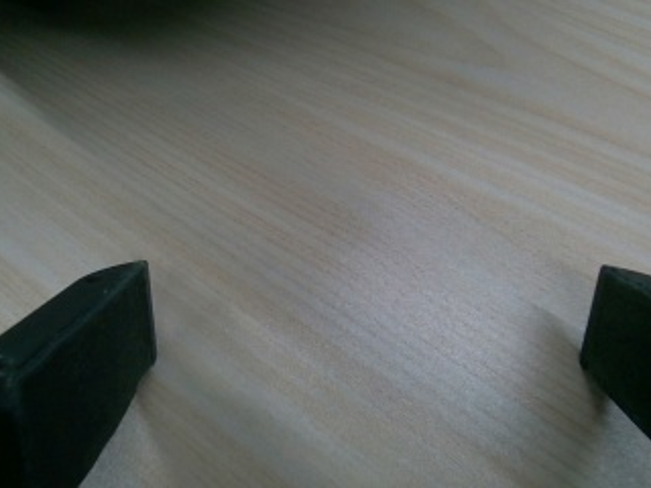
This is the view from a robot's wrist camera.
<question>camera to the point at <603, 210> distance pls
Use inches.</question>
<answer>I'd estimate 4.6 in.</answer>
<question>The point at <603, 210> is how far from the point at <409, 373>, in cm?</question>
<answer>Looks like 6.9 cm.</answer>
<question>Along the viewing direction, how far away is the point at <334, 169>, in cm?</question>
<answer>It's 12.2 cm away.</answer>
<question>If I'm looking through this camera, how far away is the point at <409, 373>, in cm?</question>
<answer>9.9 cm or so.</answer>
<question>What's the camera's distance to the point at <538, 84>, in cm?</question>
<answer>Roughly 13.7 cm from the viewpoint.</answer>
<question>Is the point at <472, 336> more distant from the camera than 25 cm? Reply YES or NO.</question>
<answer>NO</answer>
